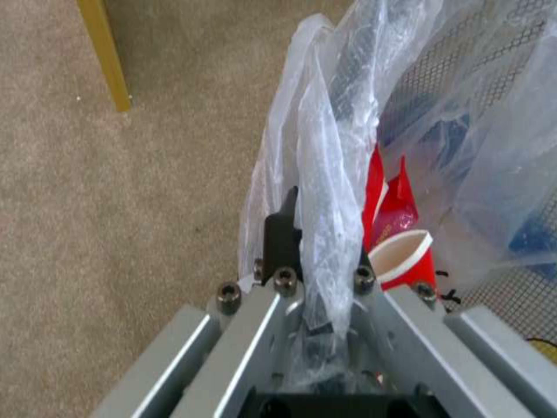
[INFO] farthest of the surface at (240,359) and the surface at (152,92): the surface at (152,92)
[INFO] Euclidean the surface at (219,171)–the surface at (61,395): 0.31 meters
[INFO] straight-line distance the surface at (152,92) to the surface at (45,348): 0.34 meters
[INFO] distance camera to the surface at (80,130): 0.46 meters
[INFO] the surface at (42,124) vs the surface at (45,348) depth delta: 0.10 meters
